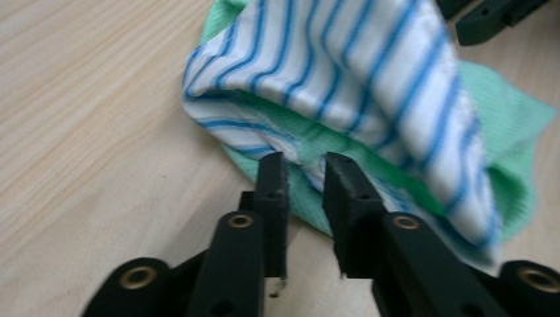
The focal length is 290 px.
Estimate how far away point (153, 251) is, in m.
0.118
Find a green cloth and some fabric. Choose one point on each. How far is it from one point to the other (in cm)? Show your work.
Green cloth: pixel (514, 115), depth ≈ 13.9 cm
Fabric: pixel (328, 75), depth ≈ 11.4 cm
Difference in the image plane ≈ 9.6 cm
Depth difference = 13.9 − 11.4 = 2.5 cm
Distance = √(difference in the image plane² + depth difference²) = √(9.6² + 2.5²) = 9.9 cm
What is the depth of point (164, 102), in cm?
14.5
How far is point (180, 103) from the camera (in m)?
0.145
